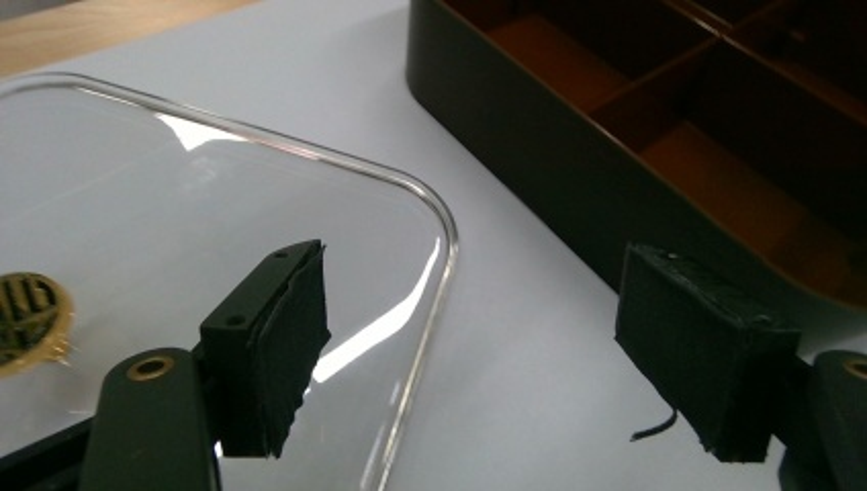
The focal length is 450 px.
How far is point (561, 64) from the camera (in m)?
0.282
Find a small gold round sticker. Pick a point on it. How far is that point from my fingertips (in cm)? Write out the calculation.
Where the fingertips would meet: at (471, 275), depth ≈ 11.4 cm
Small gold round sticker: at (31, 316), depth ≈ 13.4 cm
Forward = object depth − fingertip depth = 13.4 − 11.4 = 2.0 cm
Right of the fingertips ≈ -13.2 cm
Down from the fingertips ≈ 1.4 cm
Total distance = √(forward² + right² + down²) = √(2.0² + (-13.2)² + 1.4²) = 13.4 cm
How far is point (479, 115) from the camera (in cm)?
21.4
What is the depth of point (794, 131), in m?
0.223
